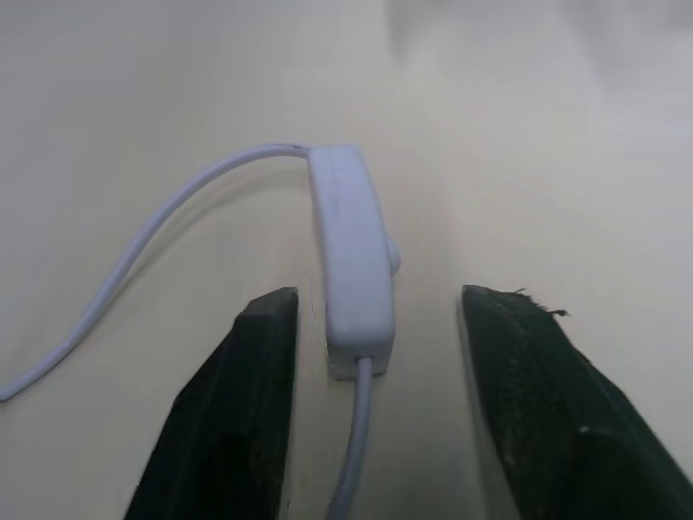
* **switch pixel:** <353, 267>
